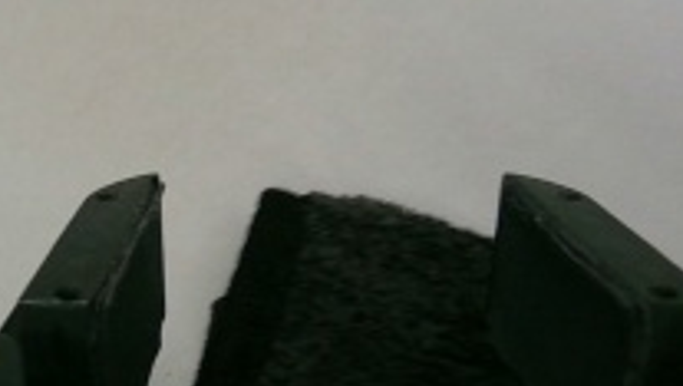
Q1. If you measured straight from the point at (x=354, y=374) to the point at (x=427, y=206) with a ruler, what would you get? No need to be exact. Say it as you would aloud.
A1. five centimetres

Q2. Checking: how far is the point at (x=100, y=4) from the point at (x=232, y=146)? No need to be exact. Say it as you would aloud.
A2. six centimetres

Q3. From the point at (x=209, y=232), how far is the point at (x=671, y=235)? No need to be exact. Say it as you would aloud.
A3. nine centimetres

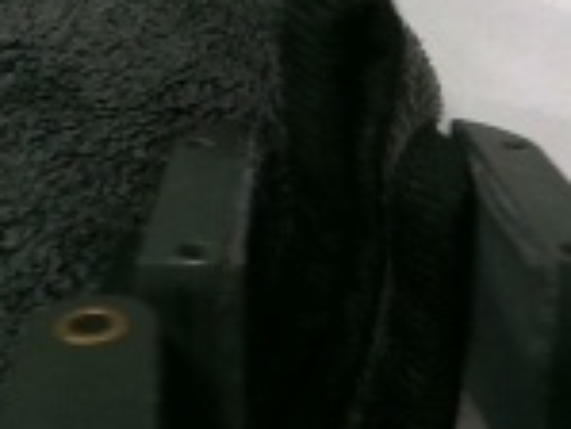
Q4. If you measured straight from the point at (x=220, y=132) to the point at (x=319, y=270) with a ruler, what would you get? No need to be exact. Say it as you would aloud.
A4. two centimetres

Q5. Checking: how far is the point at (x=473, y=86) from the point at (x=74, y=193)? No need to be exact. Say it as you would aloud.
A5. six centimetres

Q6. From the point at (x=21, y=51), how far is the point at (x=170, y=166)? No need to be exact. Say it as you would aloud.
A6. four centimetres

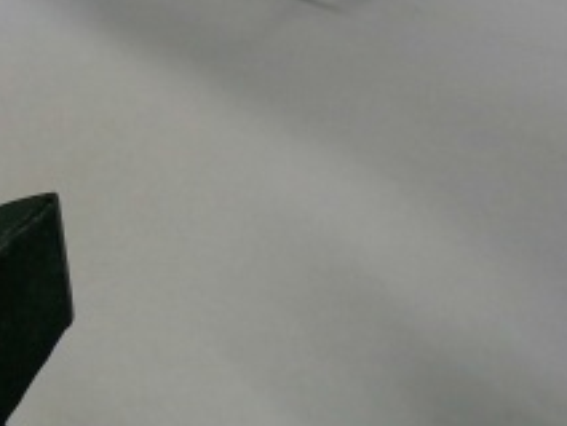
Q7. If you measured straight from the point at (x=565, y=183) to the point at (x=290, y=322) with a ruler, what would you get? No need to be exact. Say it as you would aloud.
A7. ten centimetres

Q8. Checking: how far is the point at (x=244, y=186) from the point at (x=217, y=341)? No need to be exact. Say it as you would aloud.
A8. six centimetres

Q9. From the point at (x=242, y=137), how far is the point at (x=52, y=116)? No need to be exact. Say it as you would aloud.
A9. eight centimetres

